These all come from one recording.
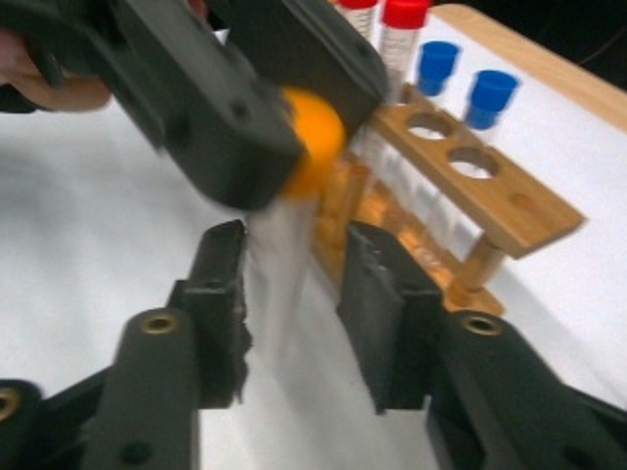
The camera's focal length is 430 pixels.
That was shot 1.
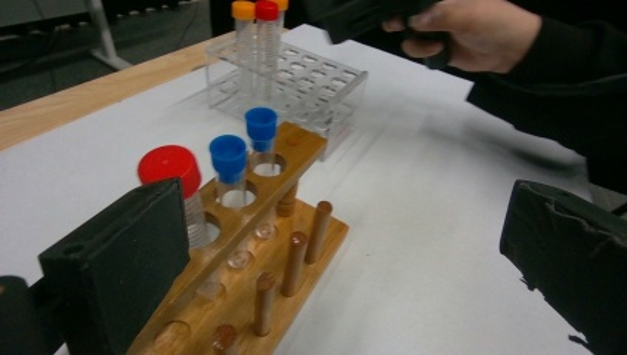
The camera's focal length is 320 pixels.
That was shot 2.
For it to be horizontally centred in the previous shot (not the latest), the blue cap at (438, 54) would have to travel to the left.
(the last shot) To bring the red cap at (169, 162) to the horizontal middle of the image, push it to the right.
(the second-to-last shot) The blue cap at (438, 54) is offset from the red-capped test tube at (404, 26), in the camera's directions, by 0.4 in right, 0.7 in down and 0.5 in back.
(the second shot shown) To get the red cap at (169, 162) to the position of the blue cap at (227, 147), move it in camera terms 0.5 in right, 0.3 in up and 1.2 in forward.
